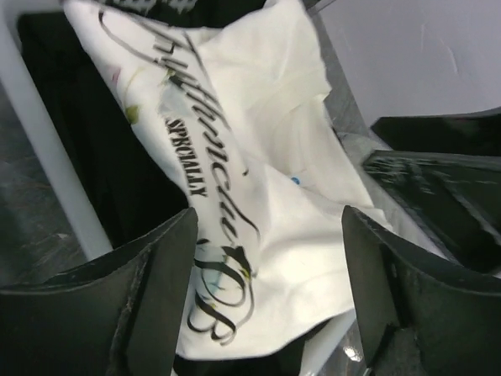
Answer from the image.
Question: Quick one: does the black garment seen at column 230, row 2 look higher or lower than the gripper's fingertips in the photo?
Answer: higher

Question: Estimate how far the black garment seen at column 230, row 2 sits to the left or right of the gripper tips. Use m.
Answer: left: 0.033 m

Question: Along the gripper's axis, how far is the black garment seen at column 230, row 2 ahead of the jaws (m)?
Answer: approximately 0.198 m

